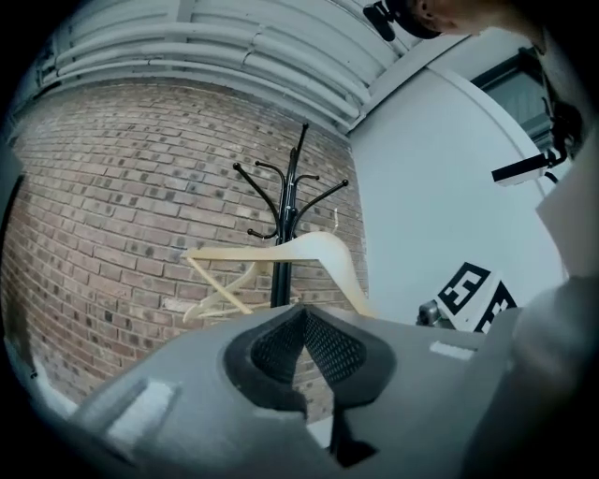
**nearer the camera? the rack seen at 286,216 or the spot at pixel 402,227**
the rack seen at 286,216

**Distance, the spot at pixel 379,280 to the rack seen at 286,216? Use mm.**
roughly 715 millimeters

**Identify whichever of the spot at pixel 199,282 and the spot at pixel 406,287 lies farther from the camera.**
the spot at pixel 406,287

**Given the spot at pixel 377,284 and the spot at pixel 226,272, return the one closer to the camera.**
the spot at pixel 226,272

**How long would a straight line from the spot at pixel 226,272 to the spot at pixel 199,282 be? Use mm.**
roughly 107 millimeters

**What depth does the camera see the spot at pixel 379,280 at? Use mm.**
roughly 781 millimeters

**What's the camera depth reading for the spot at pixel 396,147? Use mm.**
roughly 787 millimeters

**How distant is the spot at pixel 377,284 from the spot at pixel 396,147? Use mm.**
roughly 959 millimeters

